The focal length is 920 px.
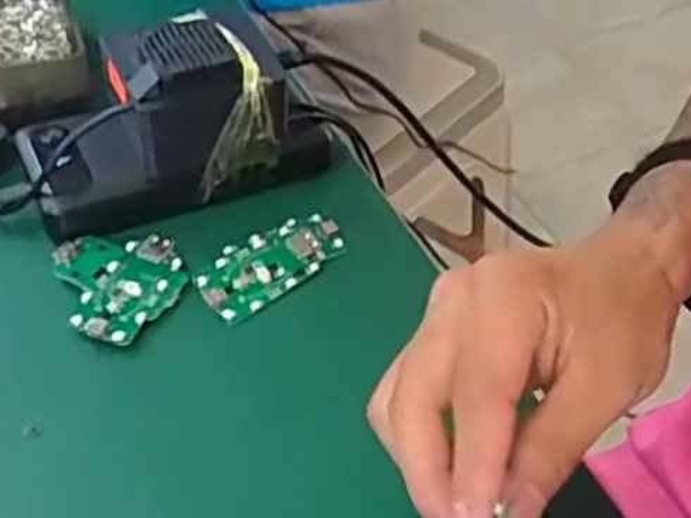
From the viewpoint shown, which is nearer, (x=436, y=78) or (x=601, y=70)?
(x=436, y=78)

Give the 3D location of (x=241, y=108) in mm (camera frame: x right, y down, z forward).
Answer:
(-51, -74, 453)

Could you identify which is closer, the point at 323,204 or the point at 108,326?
the point at 108,326

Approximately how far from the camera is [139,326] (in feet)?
1.401

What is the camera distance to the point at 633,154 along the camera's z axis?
1.604m

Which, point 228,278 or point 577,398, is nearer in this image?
point 577,398

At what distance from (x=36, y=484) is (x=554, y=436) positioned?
0.212 metres

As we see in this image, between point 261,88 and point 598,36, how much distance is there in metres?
1.695

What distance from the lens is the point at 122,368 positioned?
0.418 m

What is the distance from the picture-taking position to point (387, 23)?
80.8 centimetres

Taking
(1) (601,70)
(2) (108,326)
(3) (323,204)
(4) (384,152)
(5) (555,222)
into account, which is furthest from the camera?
(1) (601,70)

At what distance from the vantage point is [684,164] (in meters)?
0.396

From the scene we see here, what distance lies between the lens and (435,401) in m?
0.302

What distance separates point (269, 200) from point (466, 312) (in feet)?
0.706

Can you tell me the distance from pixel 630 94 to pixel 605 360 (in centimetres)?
154.1

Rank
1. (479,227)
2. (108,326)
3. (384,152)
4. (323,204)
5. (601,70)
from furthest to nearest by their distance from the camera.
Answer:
(601,70) > (479,227) > (384,152) > (323,204) > (108,326)

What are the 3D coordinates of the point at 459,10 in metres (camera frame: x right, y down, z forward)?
(0.251, -0.547, 2.030)

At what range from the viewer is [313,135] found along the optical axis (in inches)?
19.83

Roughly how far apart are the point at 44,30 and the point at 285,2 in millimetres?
271

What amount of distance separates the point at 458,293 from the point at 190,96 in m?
0.195

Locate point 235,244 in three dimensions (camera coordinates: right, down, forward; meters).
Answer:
(-0.055, -0.007, 0.465)

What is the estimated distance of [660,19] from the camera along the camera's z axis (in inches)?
78.18

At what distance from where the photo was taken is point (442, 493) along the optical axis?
291 millimetres
